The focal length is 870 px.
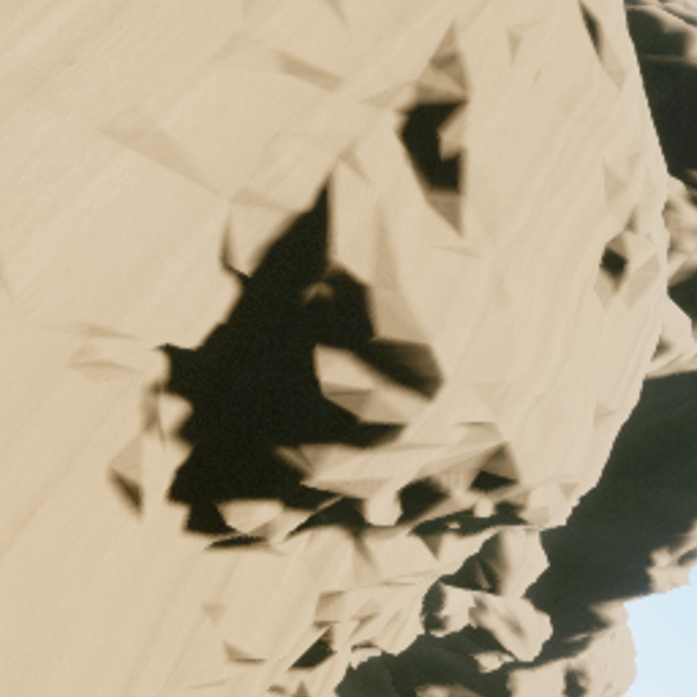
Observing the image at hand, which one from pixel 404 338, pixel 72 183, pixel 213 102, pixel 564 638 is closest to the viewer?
pixel 72 183

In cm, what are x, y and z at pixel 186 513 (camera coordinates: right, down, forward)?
(-202, 214, 1160)

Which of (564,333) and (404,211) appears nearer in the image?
(404,211)

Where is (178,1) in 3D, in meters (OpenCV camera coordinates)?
(-1.51, -3.20, 8.24)

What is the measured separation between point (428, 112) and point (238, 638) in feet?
25.7

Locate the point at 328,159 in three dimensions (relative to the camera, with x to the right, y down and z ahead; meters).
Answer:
(-0.19, -2.41, 11.17)

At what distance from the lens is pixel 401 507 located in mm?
13511

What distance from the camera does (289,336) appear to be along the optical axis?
11.5 m

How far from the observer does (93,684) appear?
10.1m

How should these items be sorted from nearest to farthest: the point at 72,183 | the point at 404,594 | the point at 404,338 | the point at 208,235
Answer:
the point at 72,183 → the point at 208,235 → the point at 404,338 → the point at 404,594

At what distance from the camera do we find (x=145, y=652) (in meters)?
11.1

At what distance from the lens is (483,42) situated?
1200 cm

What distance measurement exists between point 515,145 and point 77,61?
7.03 m

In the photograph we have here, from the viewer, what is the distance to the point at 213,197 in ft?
33.9

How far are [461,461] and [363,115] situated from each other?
5.39 metres

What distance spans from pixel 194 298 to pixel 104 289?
1380mm

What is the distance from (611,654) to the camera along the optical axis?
55773mm

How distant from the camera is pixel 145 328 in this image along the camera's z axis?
10.2 meters

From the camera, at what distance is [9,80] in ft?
24.6

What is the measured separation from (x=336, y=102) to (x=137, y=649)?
715cm

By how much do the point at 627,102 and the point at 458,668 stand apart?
140 feet

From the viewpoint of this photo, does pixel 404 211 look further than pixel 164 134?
Yes

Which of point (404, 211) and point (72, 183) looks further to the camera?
point (404, 211)
